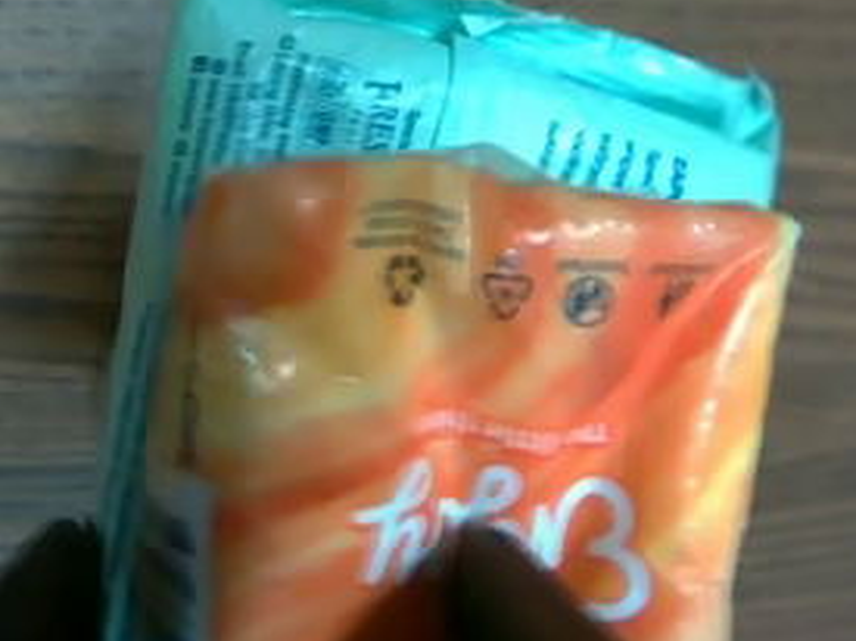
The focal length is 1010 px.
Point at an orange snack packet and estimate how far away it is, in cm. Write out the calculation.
Pixel: (471, 340)
Endpoints: (150, 437), (743, 530)
Apparent size = sqrt((743 - 150)^2 + (530 - 437)^2) = 600 px
True size ≈ 5.4 cm
Distance = focal length * true size / apparent size = 1010 * 5.4 / 600 = 9.1 cm
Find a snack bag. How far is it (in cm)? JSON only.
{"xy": [340, 60], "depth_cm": 10.0}
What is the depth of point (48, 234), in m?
0.20
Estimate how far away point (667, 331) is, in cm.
9.0
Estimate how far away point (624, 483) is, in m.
0.09
